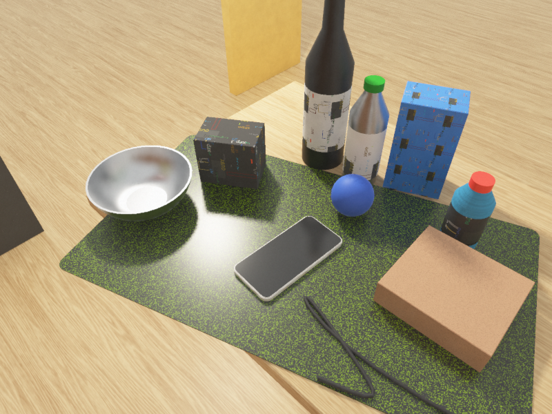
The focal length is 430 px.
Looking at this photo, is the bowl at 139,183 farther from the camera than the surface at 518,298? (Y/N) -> Y.
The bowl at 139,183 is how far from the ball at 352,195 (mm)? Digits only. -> 364
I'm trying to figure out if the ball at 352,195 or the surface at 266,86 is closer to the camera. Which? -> ball at 352,195
